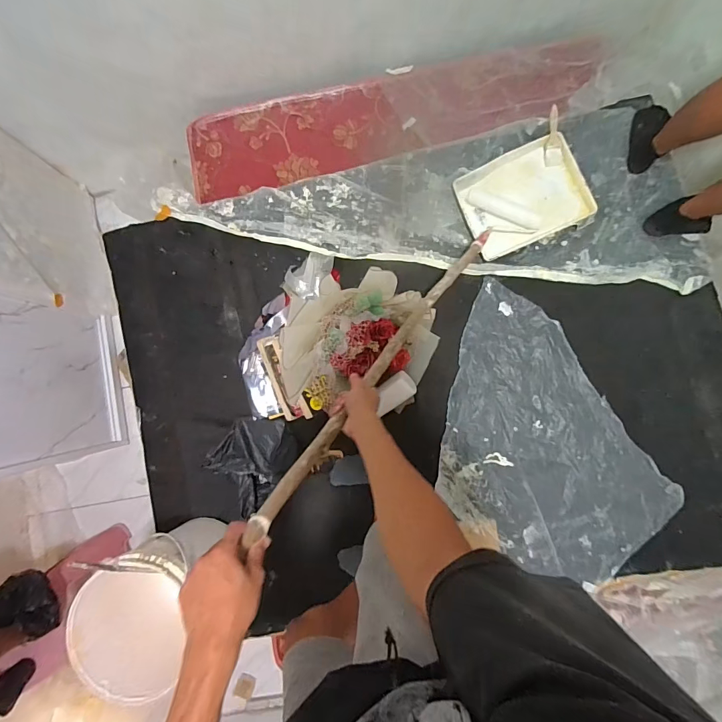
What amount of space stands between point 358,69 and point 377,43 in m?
0.104

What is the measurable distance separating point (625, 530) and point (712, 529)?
25.7cm

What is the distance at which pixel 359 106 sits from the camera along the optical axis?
1459 millimetres

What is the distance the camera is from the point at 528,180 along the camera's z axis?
4.167 feet

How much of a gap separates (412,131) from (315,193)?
18.26 inches

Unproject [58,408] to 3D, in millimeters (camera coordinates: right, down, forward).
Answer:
(-1203, 188, 1476)

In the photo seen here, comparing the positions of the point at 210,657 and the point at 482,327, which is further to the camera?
the point at 482,327

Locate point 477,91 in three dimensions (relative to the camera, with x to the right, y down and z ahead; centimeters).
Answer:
(41.1, -96.4, 138.0)

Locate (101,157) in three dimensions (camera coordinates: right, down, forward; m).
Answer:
(-1.157, -0.903, 1.651)

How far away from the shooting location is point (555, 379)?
1204mm

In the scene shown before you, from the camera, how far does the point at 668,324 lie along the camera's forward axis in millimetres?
1179

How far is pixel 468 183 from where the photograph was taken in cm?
129.0

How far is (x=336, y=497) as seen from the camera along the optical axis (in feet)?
4.140

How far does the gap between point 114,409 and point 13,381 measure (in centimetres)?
52.6

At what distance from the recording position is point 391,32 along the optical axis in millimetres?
1373

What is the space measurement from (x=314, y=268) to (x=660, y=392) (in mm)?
1118

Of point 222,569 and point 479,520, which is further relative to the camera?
point 479,520

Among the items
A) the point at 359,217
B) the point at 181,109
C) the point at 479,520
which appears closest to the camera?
the point at 479,520

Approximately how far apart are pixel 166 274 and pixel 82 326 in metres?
0.671

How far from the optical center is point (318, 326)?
1.098m

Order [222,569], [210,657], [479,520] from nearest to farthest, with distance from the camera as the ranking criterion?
[210,657] < [222,569] < [479,520]

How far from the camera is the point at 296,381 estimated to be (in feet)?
3.648
